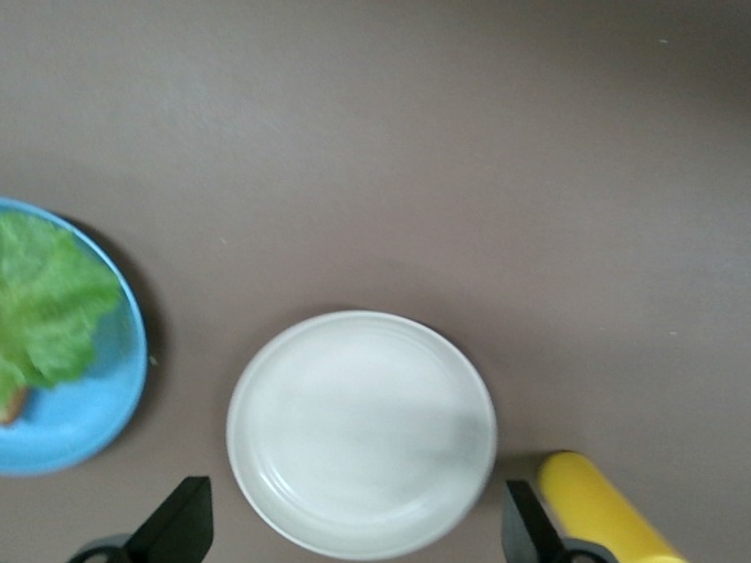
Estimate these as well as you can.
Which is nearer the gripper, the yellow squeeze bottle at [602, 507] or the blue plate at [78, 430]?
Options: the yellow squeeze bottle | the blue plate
the yellow squeeze bottle
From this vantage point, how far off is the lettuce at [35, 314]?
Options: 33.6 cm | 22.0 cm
33.6 cm
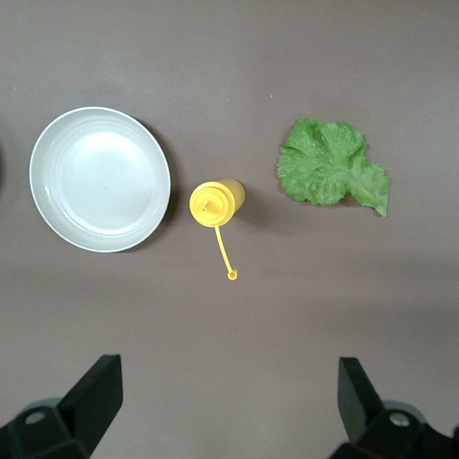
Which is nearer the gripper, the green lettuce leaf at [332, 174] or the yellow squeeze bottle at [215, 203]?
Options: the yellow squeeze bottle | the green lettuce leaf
the yellow squeeze bottle
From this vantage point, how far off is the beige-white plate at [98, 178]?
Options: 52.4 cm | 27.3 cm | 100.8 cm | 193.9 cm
52.4 cm
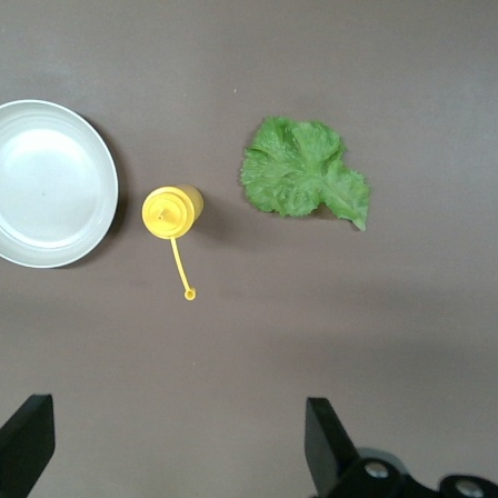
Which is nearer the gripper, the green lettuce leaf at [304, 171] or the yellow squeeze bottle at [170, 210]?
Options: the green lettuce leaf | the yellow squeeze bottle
the yellow squeeze bottle
